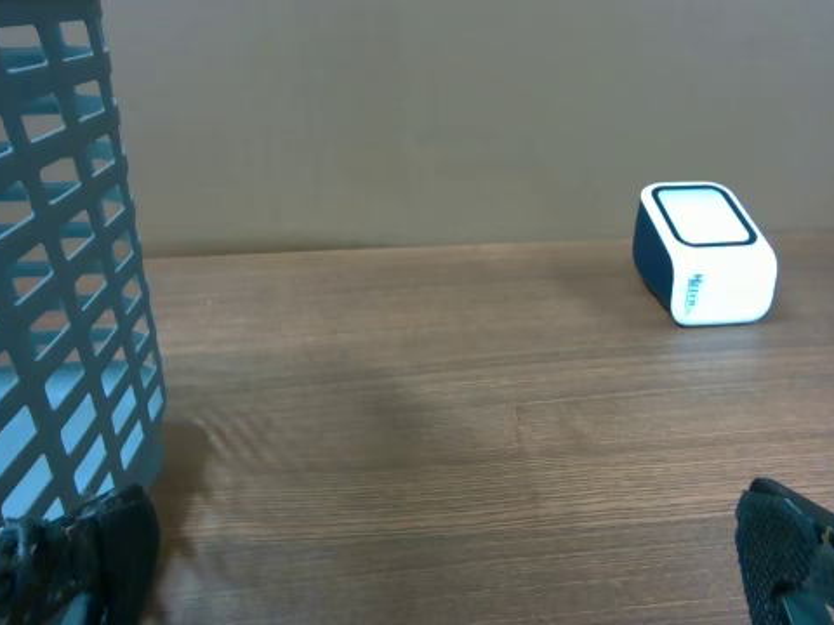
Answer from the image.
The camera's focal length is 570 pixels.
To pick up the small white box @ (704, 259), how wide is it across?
4.8 inches

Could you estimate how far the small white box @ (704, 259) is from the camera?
17.7 inches

